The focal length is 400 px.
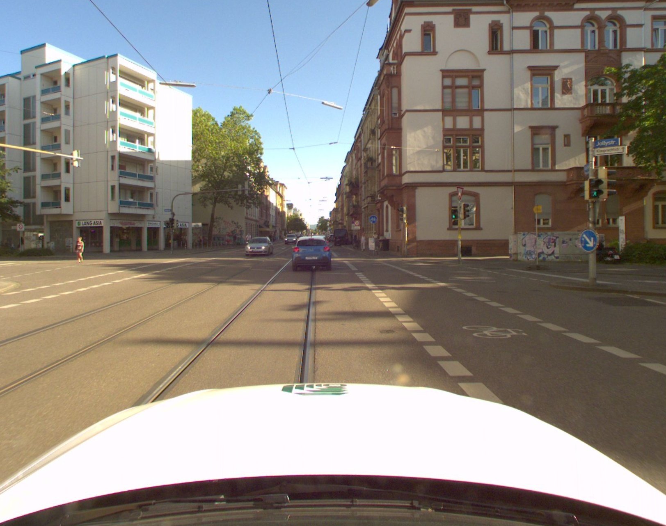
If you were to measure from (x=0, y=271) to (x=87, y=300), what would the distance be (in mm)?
14091

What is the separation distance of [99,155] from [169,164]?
27.5 ft

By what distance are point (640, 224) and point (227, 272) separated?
88.0 ft

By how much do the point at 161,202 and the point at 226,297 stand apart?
36807 millimetres

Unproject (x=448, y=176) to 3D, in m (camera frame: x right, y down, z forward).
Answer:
(7.58, -5.72, 26.64)

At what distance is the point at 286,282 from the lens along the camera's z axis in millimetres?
12783

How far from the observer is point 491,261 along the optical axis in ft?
73.2

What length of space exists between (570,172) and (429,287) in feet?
68.3

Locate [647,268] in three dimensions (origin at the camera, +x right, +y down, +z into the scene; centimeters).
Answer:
(1400, 16, 1885)

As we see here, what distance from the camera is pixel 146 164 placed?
3959cm

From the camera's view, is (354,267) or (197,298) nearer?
(197,298)

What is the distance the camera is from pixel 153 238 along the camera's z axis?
46.7 meters

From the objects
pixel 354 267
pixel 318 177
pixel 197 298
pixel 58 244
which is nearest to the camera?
pixel 197 298

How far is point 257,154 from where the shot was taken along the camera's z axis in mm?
54394

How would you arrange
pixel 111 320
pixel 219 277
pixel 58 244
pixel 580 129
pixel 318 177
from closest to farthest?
pixel 111 320 → pixel 219 277 → pixel 580 129 → pixel 58 244 → pixel 318 177

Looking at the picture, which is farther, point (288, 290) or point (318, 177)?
point (318, 177)

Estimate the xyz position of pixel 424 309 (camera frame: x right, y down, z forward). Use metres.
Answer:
(1.77, 0.88, 8.11)

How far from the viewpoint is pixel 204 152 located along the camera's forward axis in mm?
49162

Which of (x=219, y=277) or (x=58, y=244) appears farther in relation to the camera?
(x=58, y=244)

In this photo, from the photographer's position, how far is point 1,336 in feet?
19.5

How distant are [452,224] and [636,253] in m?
9.66

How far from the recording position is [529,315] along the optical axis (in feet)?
25.0

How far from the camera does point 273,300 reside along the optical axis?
30.4ft
